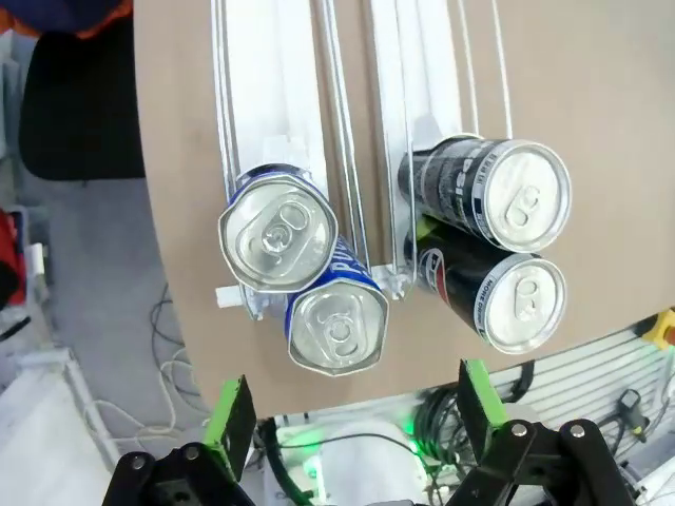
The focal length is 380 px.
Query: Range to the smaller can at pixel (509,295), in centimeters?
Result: 18.2 cm.
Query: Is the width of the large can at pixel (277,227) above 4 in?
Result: No.
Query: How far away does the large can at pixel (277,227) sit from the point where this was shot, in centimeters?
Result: 16.1 cm.
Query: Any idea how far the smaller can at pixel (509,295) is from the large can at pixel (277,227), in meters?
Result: 0.119 m.
